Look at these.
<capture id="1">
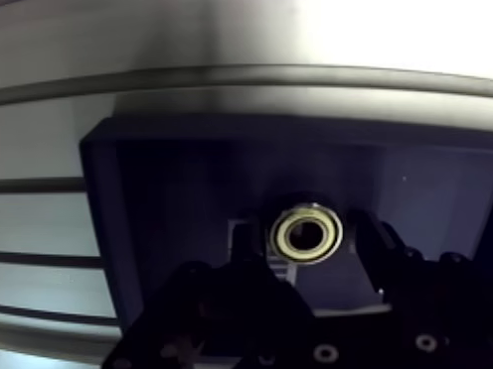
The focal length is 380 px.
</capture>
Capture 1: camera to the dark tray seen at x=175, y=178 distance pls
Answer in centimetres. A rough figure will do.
17 cm.

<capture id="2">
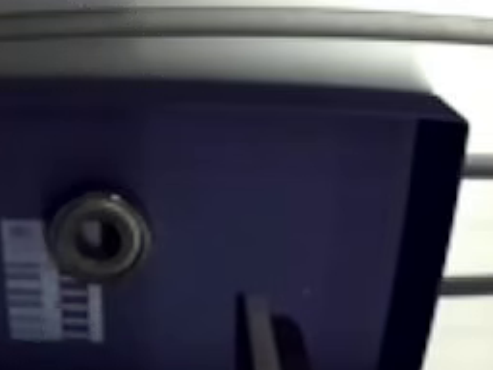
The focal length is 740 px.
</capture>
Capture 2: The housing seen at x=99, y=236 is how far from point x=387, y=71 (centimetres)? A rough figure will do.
11 cm.

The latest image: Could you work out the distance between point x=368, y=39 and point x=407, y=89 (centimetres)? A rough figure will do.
2 cm.

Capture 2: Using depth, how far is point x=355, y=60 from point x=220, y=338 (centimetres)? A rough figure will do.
11 cm.

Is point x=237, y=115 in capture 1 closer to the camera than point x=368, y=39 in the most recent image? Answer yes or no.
Yes.

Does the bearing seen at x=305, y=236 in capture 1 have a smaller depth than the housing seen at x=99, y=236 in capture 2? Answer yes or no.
Yes.

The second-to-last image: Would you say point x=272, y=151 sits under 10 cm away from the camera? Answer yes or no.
No.

